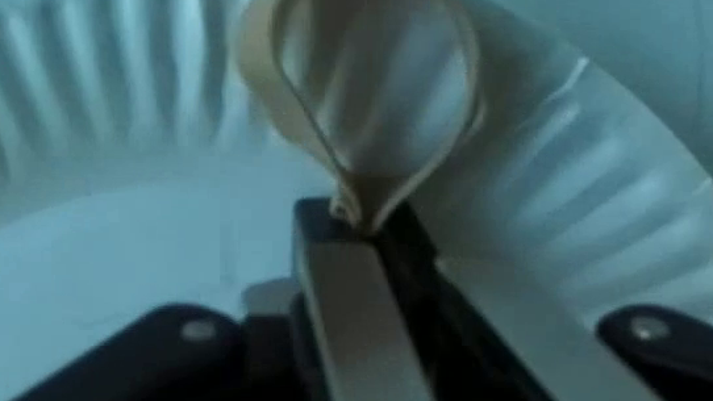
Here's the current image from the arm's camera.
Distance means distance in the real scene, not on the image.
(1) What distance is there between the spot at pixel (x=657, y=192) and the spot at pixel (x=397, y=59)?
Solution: Best guess: 46mm.
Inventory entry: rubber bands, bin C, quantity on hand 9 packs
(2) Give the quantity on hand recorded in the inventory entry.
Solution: The quantity on hand is 9 packs.
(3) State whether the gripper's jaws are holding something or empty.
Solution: The gripper's jaws are holding a tan, looped band.
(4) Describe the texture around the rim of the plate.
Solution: The rim of the plate is fluted with a row of ridges.
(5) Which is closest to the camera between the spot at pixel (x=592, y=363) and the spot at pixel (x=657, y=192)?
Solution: It's the spot at pixel (x=592, y=363).
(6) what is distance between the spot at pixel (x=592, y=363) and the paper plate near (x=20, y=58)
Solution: About 92mm.
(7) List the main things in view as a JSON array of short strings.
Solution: ["paper plate", "tan looped band", "robot gripper"]
